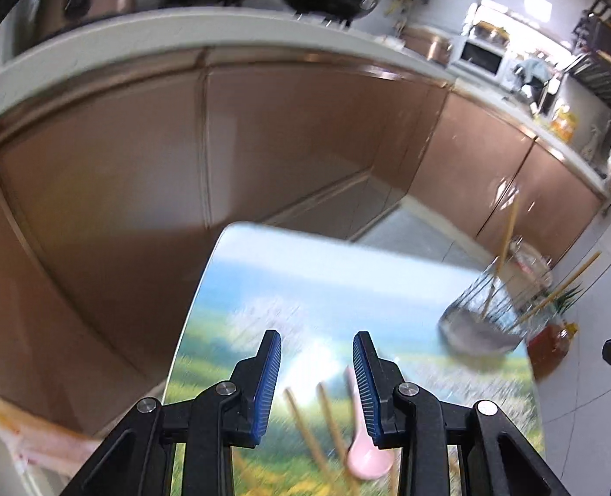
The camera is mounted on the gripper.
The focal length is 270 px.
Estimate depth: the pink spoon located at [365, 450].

Roughly 0.227 m.

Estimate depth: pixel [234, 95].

Roughly 0.318 m.

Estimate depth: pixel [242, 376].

Roughly 0.081 m.

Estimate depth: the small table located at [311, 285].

Roughly 0.401 m.

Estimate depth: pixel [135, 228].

Roughly 0.318 m.

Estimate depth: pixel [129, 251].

Roughly 0.328 m.

